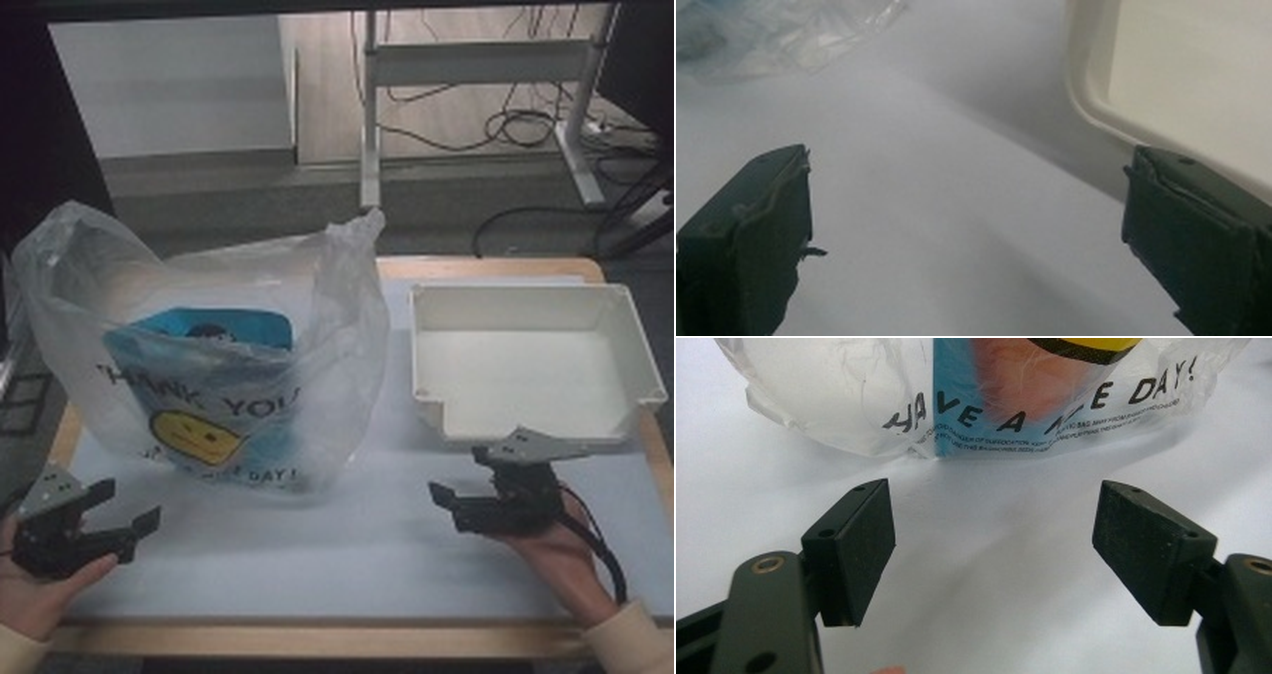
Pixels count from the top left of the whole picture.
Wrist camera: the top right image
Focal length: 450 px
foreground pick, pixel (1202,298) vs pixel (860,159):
pixel (1202,298)
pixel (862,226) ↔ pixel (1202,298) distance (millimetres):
105
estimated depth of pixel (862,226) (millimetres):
151
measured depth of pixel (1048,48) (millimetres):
202
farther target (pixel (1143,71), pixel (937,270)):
pixel (1143,71)
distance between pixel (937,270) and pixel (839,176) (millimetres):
52
